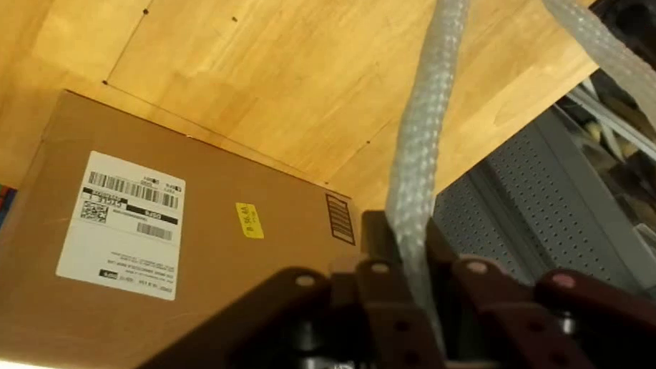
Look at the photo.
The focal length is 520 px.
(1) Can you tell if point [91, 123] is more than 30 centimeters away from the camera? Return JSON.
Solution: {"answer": true}
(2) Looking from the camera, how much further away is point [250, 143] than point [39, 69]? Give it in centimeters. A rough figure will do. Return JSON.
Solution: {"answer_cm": 10}
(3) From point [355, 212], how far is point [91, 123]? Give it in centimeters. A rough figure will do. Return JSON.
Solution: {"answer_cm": 36}
